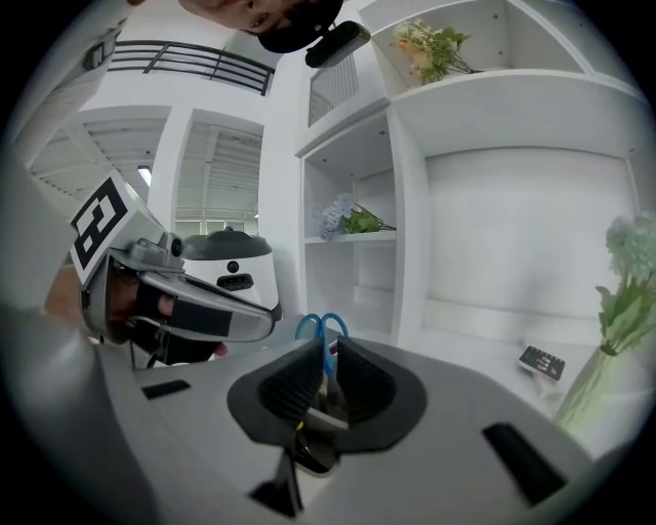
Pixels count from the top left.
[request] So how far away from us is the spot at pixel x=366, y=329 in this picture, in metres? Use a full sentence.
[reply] The camera is separated from the spot at pixel x=366, y=329 by 0.396 metres.
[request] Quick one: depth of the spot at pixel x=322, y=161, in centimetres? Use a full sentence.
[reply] From where the picture was taken, the spot at pixel x=322, y=161 is about 40.7 centimetres away.
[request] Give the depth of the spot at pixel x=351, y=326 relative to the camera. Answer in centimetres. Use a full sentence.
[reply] Along the camera's viewing axis, the spot at pixel x=351, y=326 is 41.8 centimetres out.
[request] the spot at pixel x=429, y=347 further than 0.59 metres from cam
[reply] No
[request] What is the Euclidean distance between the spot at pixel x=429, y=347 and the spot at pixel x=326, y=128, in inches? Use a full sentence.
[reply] The straight-line distance between the spot at pixel x=429, y=347 and the spot at pixel x=326, y=128 is 22.6 inches.
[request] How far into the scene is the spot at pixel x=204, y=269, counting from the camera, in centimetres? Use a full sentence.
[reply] From the viewpoint of this photo, the spot at pixel x=204, y=269 is 55.1 centimetres away.
